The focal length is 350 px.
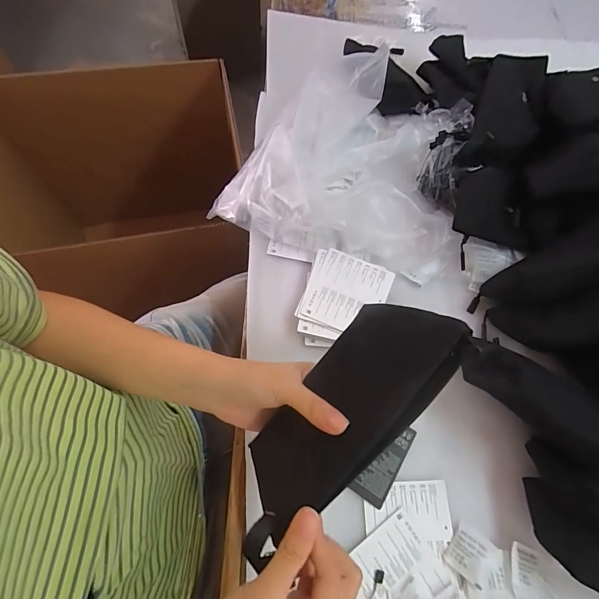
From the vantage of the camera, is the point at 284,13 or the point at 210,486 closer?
the point at 210,486

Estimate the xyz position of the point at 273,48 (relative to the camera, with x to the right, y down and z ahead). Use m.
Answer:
(-0.059, -0.578, 0.798)

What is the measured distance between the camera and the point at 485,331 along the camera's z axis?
0.44m

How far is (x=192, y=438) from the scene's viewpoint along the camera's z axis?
38.9 cm

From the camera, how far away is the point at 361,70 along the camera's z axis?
51.3 centimetres

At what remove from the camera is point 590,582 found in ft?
0.99

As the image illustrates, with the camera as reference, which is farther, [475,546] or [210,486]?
[210,486]

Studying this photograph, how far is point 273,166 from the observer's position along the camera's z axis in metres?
0.47

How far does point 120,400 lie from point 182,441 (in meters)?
0.10

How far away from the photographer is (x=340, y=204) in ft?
1.36

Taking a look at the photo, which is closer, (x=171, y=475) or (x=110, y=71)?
(x=171, y=475)

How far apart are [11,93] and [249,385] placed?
1.12 m

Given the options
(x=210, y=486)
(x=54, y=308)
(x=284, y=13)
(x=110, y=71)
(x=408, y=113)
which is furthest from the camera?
(x=110, y=71)

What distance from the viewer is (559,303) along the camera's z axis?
39.3 cm

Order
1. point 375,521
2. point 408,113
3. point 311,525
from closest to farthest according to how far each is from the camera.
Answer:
point 311,525 < point 375,521 < point 408,113

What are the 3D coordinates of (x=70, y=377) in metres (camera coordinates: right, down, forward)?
(-0.177, 0.061, 0.268)

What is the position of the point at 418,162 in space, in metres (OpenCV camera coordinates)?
(0.171, -0.197, 0.500)

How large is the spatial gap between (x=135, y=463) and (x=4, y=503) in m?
0.10

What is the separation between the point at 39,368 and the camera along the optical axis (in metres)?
0.25

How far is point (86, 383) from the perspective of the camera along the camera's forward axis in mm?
278

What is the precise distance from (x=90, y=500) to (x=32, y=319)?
0.495 feet

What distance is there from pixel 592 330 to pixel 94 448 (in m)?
0.49

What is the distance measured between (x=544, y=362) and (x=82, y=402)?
1.512ft
